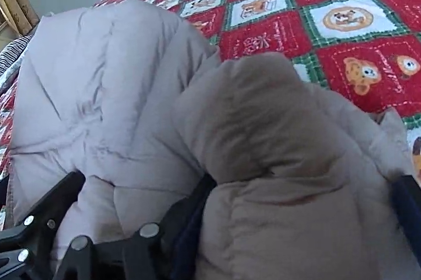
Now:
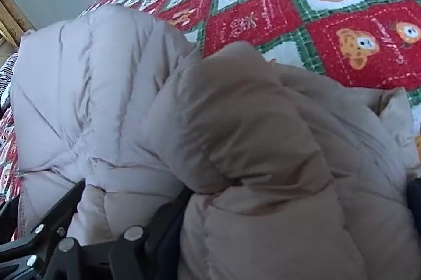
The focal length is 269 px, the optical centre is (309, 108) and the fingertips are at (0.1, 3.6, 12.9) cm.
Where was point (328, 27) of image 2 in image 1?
[336, 55]
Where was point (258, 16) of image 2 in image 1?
[270, 37]
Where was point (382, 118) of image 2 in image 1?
[383, 128]
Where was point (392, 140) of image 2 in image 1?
[392, 148]
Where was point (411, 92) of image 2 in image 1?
[406, 118]
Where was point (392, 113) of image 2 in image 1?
[390, 124]
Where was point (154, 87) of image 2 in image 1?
[178, 81]
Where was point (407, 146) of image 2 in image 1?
[406, 151]
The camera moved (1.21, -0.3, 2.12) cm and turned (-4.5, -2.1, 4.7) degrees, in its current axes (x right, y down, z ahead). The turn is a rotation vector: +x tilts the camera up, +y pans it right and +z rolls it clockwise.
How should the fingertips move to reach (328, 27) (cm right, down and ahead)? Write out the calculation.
Match in image 1: (336, 55)
Lens distortion: small
Without the rotation = (336, 55) rotated by (4.5, 2.1, -4.7) degrees = (341, 30)
Parallax in x = 341 - 328 = 13 px
Pixels from centre = 341 - 309 = 32 px
Depth = (focal length × move right - pixels from centre × move ahead) / parallax = (269 × 1.21 - 32 × 2.12) / 13 = (325.49 - 67.84) / 13 = 257.65 / 13 = 19.8 cm
Right of the camera ≈ 1.4 cm
Down from the camera ≈ -6.2 cm
Offset = (right, down, depth) - fingertips = (1.4, -6.2, 19.8) - (0.1, 3.6, 12.9) = (1.3, -9.8, 6.9) cm
Between the fingers? no
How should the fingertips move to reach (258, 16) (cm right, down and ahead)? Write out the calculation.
Match in image 1: (270, 37)
Lens distortion: too large to triangulate
Depth ≈ 24.5 cm
Right of the camera ≈ -4.9 cm
Down from the camera ≈ -8.9 cm
Offset = (right, down, depth) - fingertips = (-4.9, -8.9, 24.5) - (0.1, 3.6, 12.9) = (-5.0, -12.5, 11.6) cm
Between the fingers? no
